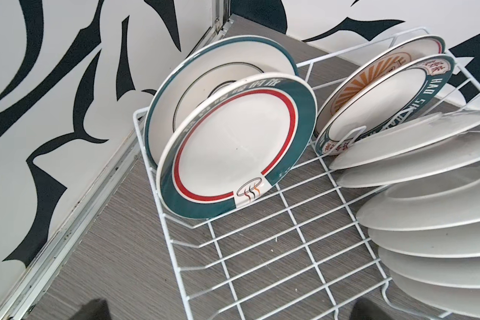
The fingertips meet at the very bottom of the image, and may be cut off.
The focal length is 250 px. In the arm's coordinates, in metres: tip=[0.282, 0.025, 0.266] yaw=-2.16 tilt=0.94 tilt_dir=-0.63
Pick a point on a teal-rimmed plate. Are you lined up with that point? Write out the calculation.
Teal-rimmed plate: at (231, 152)
Going straight down, the gripper lands at: (214, 310)
Offset right in the image ≈ 0.017 m
Offset up in the image ≈ 0.159 m
Image right, in the arm's axes = (cos(yaw), sin(yaw)) = (cos(-2.16), sin(-2.16)) = (-0.556, -0.831)
Image up, in the arm's axes = (-sin(yaw), cos(yaw)) = (0.831, -0.556)
Move = offset right × image right + offset up × image up = 0.017 × (-0.556, -0.831) + 0.159 × (0.831, -0.556) = (0.123, -0.103) m
Goal = tip + move = (0.282, 0.025) + (0.123, -0.103) = (0.405, -0.078) m
Length of the move = √(0.123² + (-0.103)²) = 0.160 m
Lined up (within 0.02 m)? 0.160 ≥ 0.02, so no
